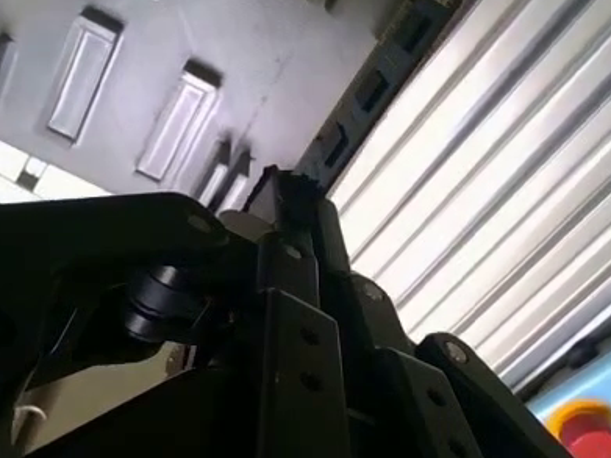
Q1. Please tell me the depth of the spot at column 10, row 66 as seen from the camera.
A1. Maybe 263 millimetres.

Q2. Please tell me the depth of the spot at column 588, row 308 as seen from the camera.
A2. Maybe 348 millimetres.

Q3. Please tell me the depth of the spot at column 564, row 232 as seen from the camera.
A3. Maybe 325 millimetres.

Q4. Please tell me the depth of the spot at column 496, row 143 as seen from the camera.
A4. Maybe 300 millimetres.

